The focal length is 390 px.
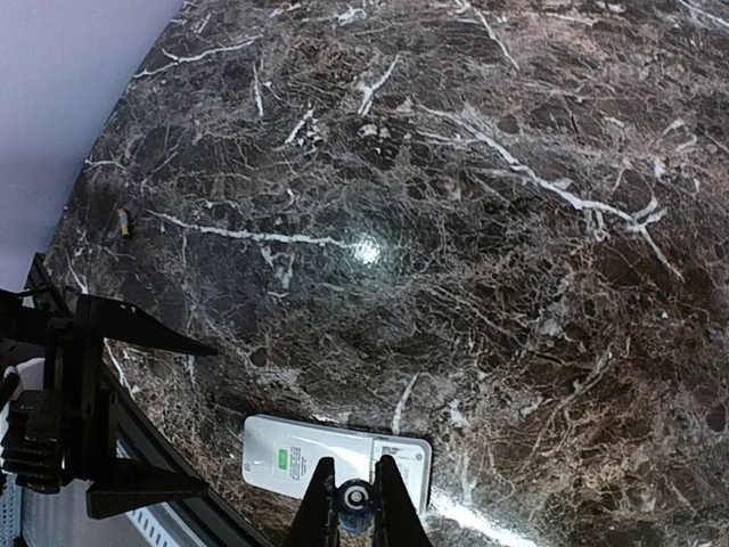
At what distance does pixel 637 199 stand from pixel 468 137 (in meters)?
0.13

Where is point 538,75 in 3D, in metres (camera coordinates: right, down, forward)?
(0.143, -0.154, 0.253)

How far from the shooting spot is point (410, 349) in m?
0.25

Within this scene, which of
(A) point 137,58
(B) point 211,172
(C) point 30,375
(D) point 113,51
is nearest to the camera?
(C) point 30,375

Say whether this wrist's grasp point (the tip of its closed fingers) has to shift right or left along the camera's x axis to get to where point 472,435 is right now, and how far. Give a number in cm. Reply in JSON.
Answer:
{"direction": "right", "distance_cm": 7.3}

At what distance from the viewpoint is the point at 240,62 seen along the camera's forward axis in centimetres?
39.8

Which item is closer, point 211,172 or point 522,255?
point 522,255

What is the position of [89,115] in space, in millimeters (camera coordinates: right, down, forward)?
(-436, -262, 505)

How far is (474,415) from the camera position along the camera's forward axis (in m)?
0.23

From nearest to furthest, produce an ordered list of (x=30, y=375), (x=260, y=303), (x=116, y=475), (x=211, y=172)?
1. (x=30, y=375)
2. (x=116, y=475)
3. (x=260, y=303)
4. (x=211, y=172)

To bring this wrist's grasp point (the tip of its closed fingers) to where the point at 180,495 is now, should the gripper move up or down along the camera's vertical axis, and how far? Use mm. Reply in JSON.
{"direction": "down", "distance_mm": 80}

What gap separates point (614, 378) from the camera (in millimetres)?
194

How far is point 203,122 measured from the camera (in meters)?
0.40

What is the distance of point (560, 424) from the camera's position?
202mm

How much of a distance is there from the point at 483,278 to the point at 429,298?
1.47 inches

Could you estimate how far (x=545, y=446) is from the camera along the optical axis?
0.665 feet

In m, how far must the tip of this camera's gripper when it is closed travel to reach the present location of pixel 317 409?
0.18

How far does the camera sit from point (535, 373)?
0.707ft

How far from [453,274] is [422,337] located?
1.83 inches

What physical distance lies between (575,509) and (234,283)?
0.31 m

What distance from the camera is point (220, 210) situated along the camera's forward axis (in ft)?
1.15

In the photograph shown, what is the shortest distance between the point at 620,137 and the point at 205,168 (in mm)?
374

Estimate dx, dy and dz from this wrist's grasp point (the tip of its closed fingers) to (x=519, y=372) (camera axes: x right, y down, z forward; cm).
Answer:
(10.1, 0.8, 12.6)

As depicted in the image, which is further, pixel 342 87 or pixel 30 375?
pixel 342 87

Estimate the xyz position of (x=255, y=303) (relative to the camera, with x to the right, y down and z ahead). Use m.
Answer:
(-0.079, 0.023, 0.309)

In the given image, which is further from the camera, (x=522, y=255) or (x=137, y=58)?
(x=137, y=58)

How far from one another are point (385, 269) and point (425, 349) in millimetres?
62
